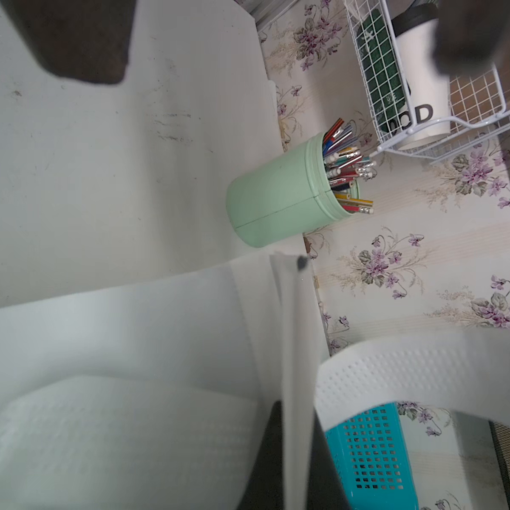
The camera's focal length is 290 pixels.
The gap between the jaw tips and the pencil cup is about 0.279 meters.
